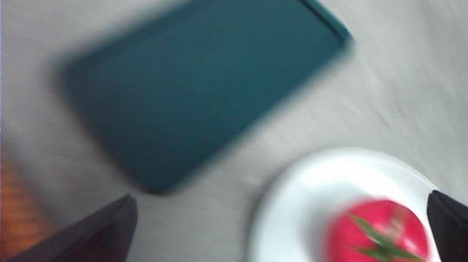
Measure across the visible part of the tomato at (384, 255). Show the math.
Real size ≈ 7.5 cm
Edge pixels: (324, 255), (428, 255)
Size in the image = 428 - 324 = 104 px
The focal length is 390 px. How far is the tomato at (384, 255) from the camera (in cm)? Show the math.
Distance = focal length * real size / size in the image = 390 * 7.5 / 104 = 28.1 cm
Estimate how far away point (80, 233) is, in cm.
9.6
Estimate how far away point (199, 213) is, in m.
0.331
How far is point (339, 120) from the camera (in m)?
0.393
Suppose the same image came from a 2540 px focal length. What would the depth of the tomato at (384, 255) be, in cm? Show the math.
Distance = focal length * real size / size in the image = 2540 * 7.5 / 104 = 183.2 cm
